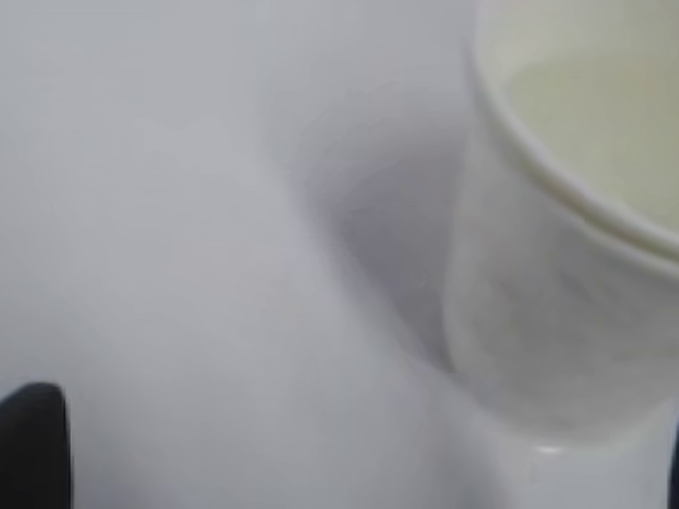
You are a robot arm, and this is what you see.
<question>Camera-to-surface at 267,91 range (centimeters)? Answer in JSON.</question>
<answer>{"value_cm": 24.4}</answer>
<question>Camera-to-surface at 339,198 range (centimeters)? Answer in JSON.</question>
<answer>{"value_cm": 22.2}</answer>
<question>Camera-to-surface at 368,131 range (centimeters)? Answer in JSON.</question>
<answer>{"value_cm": 23.8}</answer>
